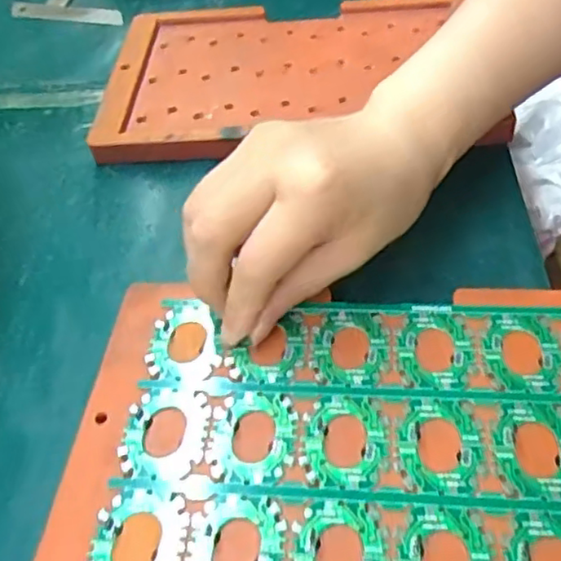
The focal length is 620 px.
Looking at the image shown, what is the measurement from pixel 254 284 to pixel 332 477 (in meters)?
0.07

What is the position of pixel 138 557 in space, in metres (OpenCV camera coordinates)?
(-0.047, 0.092, 0.221)

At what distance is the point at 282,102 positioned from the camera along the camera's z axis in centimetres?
36.5

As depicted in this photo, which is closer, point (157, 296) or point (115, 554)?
point (115, 554)

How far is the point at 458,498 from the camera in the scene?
0.716 ft

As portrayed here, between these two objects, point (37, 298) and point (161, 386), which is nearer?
point (161, 386)

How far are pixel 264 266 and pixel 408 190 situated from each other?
0.07 meters

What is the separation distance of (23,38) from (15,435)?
30.9 cm

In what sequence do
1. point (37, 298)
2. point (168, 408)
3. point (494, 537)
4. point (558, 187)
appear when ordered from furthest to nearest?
point (558, 187)
point (37, 298)
point (168, 408)
point (494, 537)

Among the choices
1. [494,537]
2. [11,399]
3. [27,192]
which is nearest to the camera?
[494,537]

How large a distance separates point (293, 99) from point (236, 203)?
15.5cm

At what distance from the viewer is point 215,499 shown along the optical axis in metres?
0.23

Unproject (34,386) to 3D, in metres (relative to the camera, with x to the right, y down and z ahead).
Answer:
(-0.106, 0.045, 0.284)

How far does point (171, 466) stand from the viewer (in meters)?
0.24

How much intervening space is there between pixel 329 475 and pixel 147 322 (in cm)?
10.3

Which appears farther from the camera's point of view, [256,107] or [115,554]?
[256,107]

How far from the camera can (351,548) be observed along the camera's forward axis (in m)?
0.21

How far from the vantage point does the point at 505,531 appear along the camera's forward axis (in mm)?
210

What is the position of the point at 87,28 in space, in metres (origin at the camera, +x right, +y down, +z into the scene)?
(-0.141, -0.184, 0.451)

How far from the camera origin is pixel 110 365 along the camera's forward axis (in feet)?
0.88

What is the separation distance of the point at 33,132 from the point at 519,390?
12.32 inches

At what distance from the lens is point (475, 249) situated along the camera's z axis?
29.5 centimetres

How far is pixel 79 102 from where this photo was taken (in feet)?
1.31
